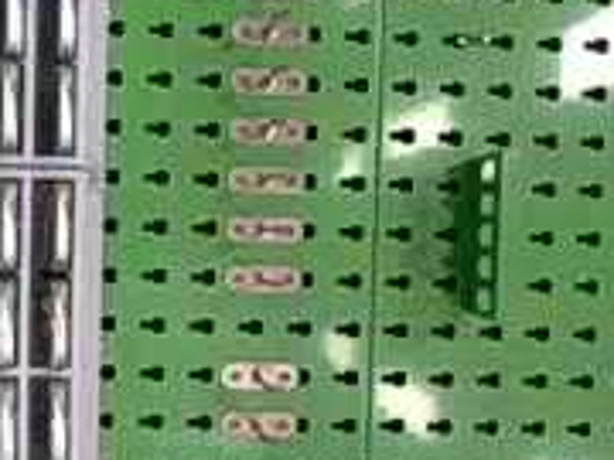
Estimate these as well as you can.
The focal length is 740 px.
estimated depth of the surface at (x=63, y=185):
57.3 centimeters
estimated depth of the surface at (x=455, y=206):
78.7 centimeters
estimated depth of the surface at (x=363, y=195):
77.1 centimeters
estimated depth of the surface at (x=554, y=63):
80.4 centimeters
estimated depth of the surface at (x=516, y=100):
79.7 centimeters
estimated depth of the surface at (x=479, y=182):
75.4 centimeters
